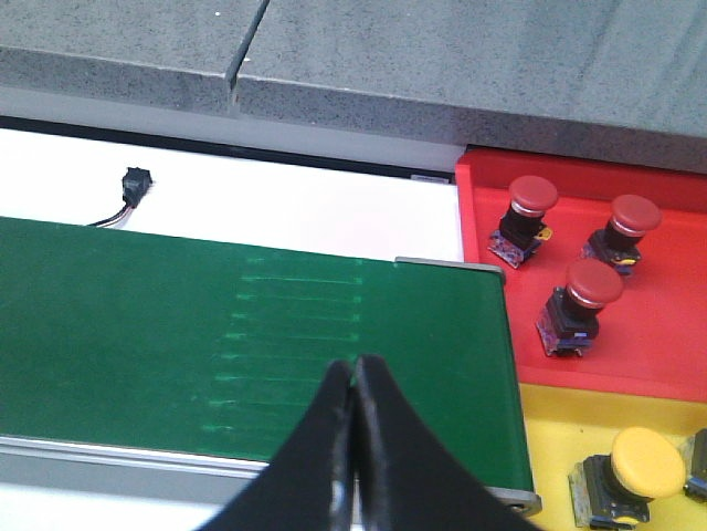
Compared with the yellow button seen at (646, 464), which side is the domed red button seen at (534, 193) on in the image, left or right?
Answer: Left
If the gripper picked up the yellow button seen at (646, 464), would it bring it closer to the camera or farther from the camera to place it at the domed red button seen at (534, 193)?
Answer: Farther
would the yellow button seen at (646, 464) travel farther from the camera or closer to it on its way to the red tray seen at (649, 351)?
Answer: Farther
Which way do you shift the gripper sideways to narrow the gap between it and the yellow tray seen at (572, 425)?
Answer: Right
With the gripper camera fixed, should the red tray seen at (649, 351) be shifted right or left to centre it horizontally?
Answer: Left
The domed red button seen at (534, 193) doesn't move. Which direction in the frame, up or down, does the yellow button seen at (646, 464) have to travel to reach it?
Answer: Up
